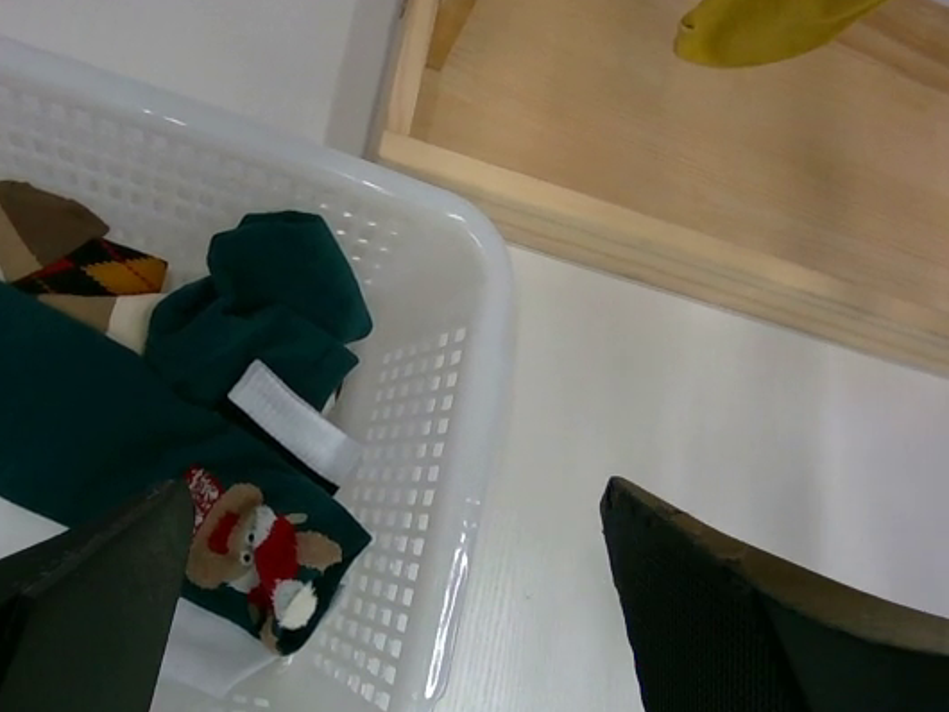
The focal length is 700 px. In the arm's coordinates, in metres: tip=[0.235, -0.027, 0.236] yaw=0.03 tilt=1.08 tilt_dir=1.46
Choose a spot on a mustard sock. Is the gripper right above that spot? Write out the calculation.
Mustard sock: pixel (779, 16)
Going straight down, the gripper lands at: (295, 523)
Error right in the picture ~ 0.169 m
Error up in the picture ~ 0.190 m
Picture right, in the arm's axes = (cos(yaw), sin(yaw)) = (cos(0.03), sin(0.03)) = (1.000, 0.030)
Picture up, in the arm's axes = (-sin(yaw), cos(yaw)) = (-0.030, 1.000)
Move = error right * picture right + error up * picture up = 0.169 * (1.000, 0.030) + 0.190 * (-0.030, 1.000) = (0.163, 0.195) m
Goal = tip + move = (0.235, -0.027) + (0.163, 0.195) = (0.398, 0.168) m
Distance to move = sqrt(0.163**2 + 0.195**2) = 0.254 m
Lined up (within 0.02 m)? 0.254 >= 0.02, so no
